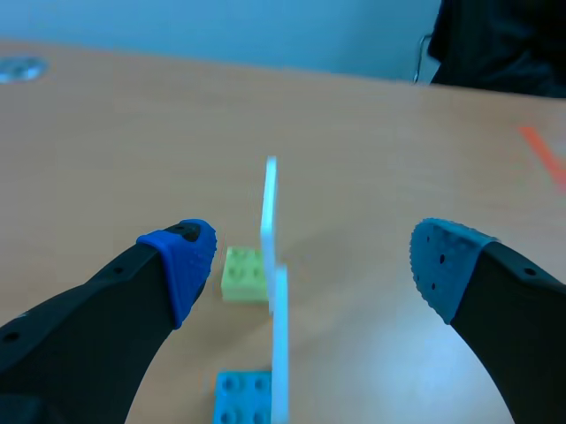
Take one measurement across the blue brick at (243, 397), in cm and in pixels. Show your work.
Actual span ≈ 2.9 cm
Opposite edges: (215, 397), (271, 397)
Apparent span = 271 − 215 = 56 px
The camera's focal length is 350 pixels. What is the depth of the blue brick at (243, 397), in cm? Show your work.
Distance from the camera = focal length × actual span ÷ apparent span = 350 × 2.9 ÷ 56 = 18.1 cm
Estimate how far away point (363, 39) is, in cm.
91.6
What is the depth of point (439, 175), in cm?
36.2
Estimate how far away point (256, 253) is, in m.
0.241
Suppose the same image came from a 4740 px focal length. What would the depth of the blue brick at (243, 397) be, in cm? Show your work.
Distance from the camera = focal length × actual span ÷ apparent span = 4740 × 2.9 ÷ 56 = 245.5 cm
